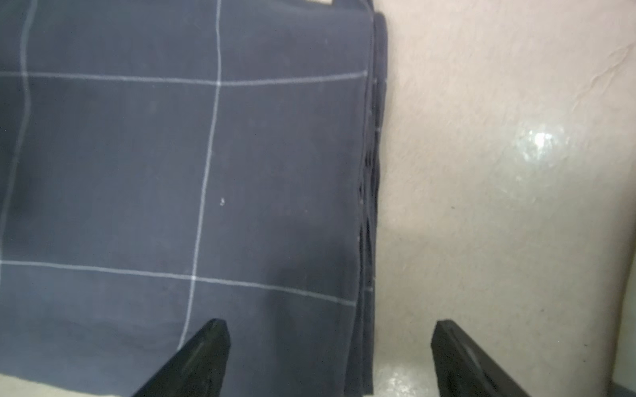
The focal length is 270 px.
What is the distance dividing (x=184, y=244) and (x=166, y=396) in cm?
7.0

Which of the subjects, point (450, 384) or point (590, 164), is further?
point (590, 164)

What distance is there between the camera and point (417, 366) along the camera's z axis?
12.7 centimetres

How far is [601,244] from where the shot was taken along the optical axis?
12.0 cm

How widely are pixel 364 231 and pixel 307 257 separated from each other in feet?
0.094

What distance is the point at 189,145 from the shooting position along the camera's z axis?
0.128m

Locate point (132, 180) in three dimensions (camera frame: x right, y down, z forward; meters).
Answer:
(-0.087, -0.008, 0.130)

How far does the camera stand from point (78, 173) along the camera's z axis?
0.435ft

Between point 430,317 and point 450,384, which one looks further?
point 430,317

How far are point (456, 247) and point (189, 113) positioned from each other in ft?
0.462

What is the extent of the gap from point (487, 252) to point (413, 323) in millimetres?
47

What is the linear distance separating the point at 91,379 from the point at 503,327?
0.196m

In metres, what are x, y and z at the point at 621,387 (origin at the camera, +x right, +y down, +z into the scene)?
(0.128, 0.074, 0.110)

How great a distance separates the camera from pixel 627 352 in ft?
0.363

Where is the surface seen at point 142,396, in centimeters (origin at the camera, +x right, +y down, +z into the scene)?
(-4.1, 4.3, 6.7)

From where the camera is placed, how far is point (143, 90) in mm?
132

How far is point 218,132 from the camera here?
5.00 inches

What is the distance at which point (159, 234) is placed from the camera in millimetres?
128

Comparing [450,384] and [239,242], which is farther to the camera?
[239,242]

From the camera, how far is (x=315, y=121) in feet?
0.414

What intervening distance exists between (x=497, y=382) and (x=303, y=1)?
165 mm
